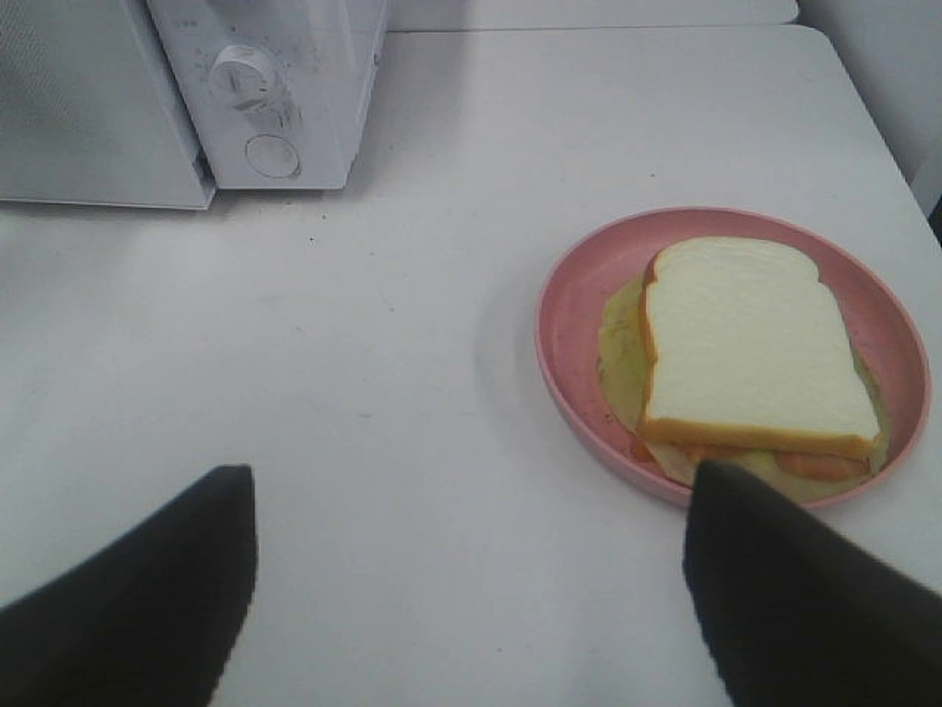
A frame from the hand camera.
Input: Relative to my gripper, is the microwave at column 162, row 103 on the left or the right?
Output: left
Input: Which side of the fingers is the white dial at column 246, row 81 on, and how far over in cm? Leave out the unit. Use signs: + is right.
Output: -12.6
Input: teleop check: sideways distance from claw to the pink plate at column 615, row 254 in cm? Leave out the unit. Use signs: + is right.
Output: 10.1
